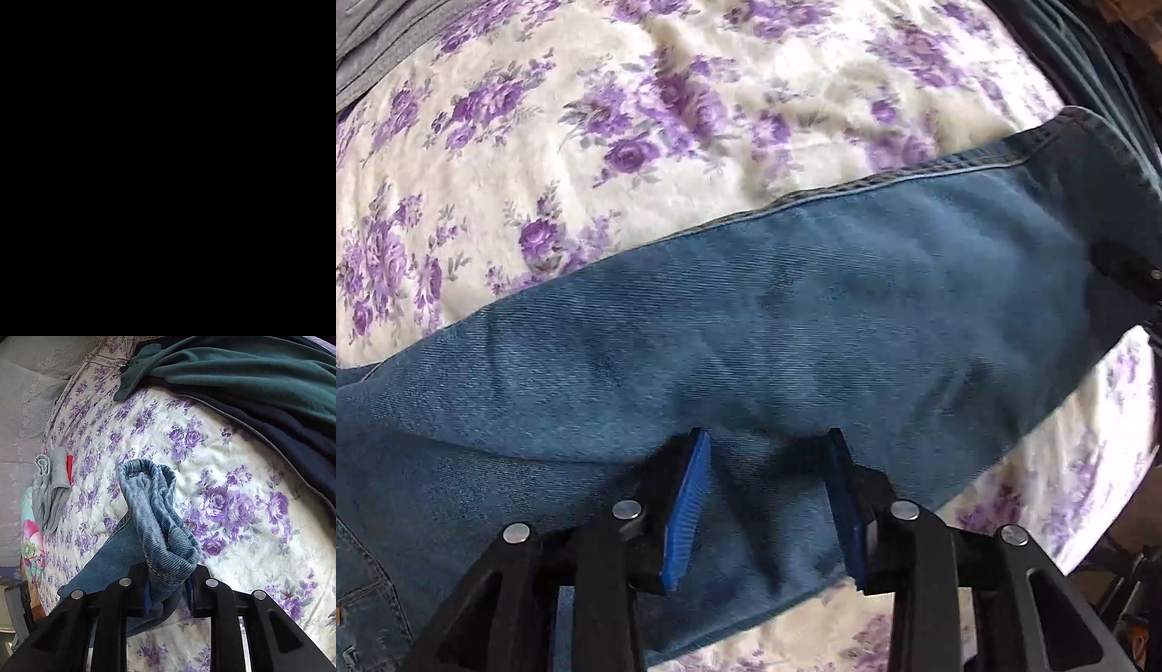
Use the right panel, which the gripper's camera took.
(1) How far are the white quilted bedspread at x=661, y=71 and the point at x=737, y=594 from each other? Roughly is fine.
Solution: 22 cm
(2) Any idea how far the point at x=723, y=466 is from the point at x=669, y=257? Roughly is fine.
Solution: 7 cm
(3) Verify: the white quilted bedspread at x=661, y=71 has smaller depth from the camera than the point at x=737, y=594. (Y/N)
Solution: N
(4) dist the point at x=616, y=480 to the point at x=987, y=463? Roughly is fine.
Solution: 15 cm
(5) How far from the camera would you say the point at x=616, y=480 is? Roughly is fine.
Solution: 11 cm
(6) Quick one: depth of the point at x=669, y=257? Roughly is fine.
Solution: 12 cm
